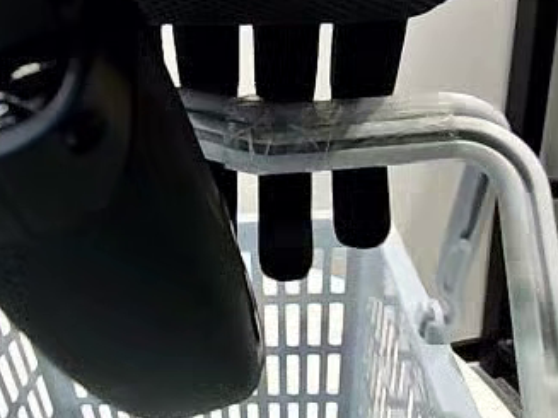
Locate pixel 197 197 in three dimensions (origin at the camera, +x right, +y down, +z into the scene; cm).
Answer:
(-1.1, -0.2, 6.6)

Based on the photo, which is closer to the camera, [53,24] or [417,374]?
[53,24]

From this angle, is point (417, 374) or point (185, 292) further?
point (417, 374)

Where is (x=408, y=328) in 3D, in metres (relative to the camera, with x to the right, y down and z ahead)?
(0.056, 0.052, 0.234)

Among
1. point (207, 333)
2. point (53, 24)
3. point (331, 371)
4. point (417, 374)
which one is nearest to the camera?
point (53, 24)

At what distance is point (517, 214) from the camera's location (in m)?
0.111

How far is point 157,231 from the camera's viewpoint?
62mm

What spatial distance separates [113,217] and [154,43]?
0.070ft

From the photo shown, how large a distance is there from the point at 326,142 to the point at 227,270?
0.035 metres

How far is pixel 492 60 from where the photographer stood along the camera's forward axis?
2.618 feet

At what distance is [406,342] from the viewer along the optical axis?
0.236 meters

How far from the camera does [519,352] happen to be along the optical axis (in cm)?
11.7

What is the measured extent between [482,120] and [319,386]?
1.012ft

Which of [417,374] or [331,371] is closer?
[417,374]

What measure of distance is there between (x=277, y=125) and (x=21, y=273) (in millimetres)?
52

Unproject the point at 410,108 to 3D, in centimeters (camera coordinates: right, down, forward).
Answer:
(2.6, -2.0, 10.4)

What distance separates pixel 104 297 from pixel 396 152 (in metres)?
0.062

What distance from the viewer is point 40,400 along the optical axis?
0.352m

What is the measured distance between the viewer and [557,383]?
115 mm

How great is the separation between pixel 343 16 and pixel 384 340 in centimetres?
22.4

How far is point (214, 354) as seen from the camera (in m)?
0.080

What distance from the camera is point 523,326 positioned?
0.385 feet

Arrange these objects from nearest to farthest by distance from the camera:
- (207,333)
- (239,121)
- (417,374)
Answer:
(207,333), (239,121), (417,374)
